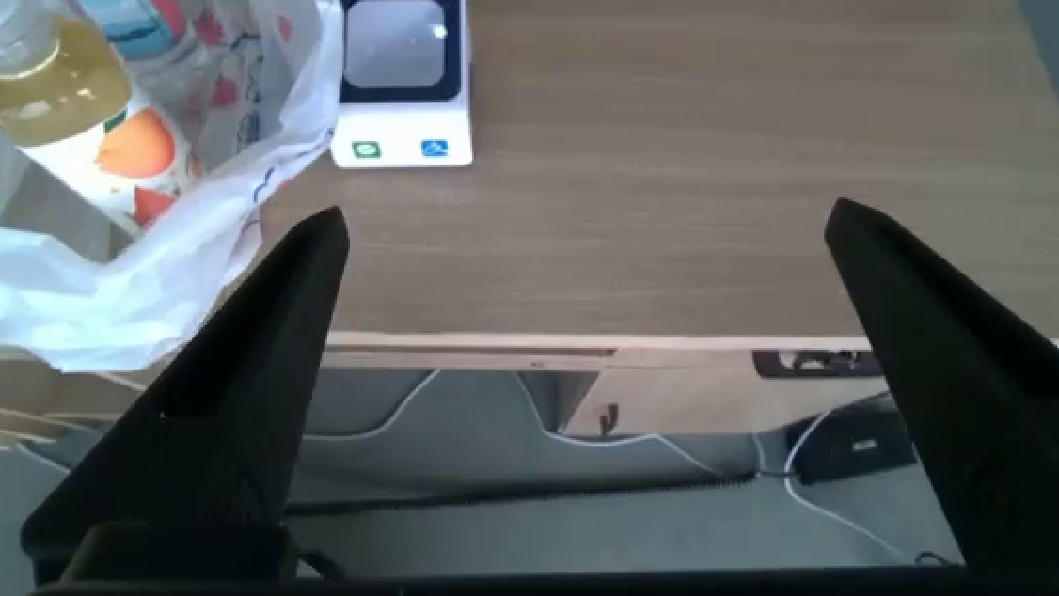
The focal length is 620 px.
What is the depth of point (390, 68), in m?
0.383
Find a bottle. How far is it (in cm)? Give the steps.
Pixel: (51, 89)
Edges: (13, 141), (103, 37)
Apparent size = √((103 - 13)² + (141 - 37)²) = 138 px
Actual size ≈ 6.3 cm
Distance = focal length · actual size / apparent size = 620 · 6.3 / 138 = 28.3 cm
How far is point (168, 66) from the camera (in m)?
0.431
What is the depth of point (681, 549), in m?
1.021
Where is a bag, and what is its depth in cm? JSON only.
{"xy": [96, 313], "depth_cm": 30.2}
